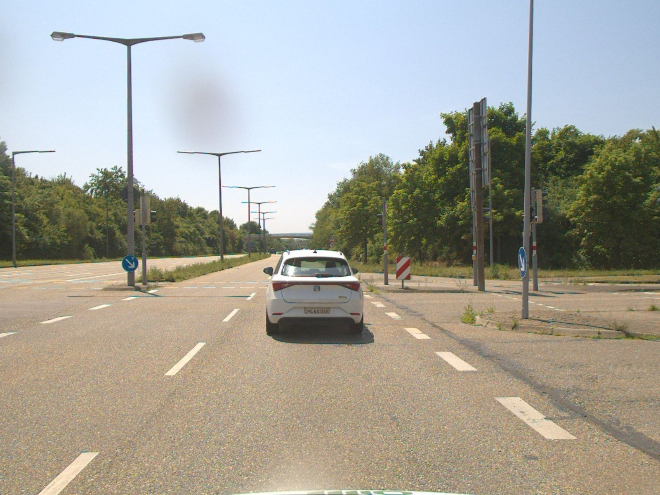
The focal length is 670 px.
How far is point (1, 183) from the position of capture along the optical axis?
5785cm

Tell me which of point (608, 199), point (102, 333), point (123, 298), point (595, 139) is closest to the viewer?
point (102, 333)

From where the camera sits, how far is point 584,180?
41.3 meters

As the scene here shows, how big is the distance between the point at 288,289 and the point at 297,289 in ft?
0.50

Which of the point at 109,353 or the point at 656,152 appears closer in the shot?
the point at 109,353

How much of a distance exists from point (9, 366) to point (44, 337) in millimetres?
2855

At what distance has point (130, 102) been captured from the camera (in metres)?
24.9

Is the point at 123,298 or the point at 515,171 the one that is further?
the point at 515,171

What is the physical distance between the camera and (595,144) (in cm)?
5132

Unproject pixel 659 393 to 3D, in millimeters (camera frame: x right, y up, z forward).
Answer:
(3391, -1437, 6897)

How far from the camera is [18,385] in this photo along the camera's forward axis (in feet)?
24.2

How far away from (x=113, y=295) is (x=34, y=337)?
9.65m

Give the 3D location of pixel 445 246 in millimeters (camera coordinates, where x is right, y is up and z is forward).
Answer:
(9361, 78, 54179)

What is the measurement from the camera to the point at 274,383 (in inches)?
293

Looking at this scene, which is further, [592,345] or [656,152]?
[656,152]

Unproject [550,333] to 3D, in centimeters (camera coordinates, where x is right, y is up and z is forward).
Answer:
(384, -143, 1165)

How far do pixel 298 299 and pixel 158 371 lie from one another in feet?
10.0

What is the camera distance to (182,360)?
29.4ft

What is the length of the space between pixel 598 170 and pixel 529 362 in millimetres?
36790

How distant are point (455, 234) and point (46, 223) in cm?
4243

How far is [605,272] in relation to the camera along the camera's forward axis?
121 feet

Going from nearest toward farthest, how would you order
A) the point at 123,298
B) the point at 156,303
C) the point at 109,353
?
the point at 109,353 → the point at 156,303 → the point at 123,298

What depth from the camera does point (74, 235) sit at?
75.6 meters
